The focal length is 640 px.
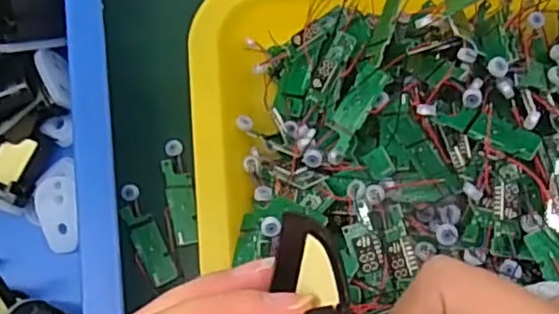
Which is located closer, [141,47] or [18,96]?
[18,96]

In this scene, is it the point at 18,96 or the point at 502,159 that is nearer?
the point at 502,159

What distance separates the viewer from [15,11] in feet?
1.06

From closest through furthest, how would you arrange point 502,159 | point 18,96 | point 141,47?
1. point 502,159
2. point 18,96
3. point 141,47

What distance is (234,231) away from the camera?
285mm

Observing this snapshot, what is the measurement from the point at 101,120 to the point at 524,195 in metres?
0.19

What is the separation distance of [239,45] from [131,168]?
0.08 m

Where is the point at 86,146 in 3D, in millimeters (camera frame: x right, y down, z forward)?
(-85, -4, 295)

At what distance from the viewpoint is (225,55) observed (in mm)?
315

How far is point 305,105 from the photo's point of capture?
12.09 inches

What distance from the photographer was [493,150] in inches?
9.81

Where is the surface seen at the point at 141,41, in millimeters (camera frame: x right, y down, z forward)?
(-72, -61, 353)

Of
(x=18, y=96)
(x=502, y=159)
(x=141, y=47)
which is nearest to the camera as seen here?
(x=502, y=159)

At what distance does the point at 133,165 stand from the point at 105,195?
4.6 centimetres

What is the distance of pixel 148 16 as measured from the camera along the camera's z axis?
1.172 ft

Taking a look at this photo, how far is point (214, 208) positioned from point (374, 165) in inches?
2.90

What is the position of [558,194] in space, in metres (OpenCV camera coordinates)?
(0.107, 0.014, 0.238)

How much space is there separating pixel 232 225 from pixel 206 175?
1.01 inches

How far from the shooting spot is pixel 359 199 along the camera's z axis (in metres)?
0.26

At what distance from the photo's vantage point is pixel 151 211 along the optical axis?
0.32 m

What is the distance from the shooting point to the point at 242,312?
15.6cm

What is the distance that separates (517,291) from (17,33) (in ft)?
0.87
